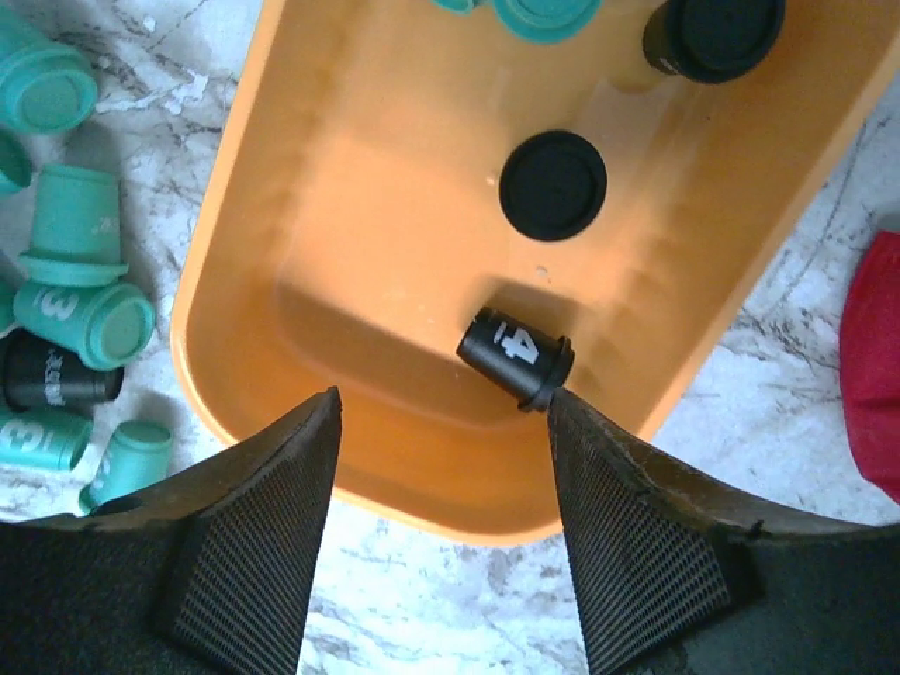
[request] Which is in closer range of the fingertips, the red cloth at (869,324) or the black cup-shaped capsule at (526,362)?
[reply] That would be the black cup-shaped capsule.
